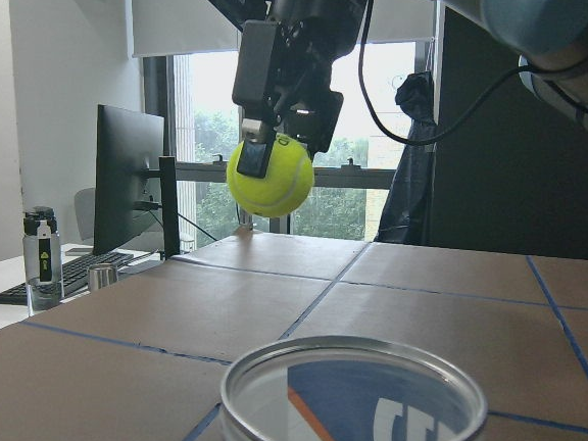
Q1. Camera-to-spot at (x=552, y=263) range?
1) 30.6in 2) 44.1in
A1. 2

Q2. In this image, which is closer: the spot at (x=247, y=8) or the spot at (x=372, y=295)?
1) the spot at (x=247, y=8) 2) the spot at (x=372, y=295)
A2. 1

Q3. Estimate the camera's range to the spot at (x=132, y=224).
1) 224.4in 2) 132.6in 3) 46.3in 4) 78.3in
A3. 3

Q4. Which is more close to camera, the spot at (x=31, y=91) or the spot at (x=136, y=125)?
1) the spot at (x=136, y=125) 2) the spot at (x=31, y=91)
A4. 1

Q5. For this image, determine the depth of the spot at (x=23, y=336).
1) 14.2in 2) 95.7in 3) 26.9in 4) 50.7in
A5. 3

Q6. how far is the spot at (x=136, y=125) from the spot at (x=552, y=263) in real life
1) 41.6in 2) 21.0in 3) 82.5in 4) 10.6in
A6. 1

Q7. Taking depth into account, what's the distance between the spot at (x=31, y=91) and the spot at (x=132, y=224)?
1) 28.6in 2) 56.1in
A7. 2

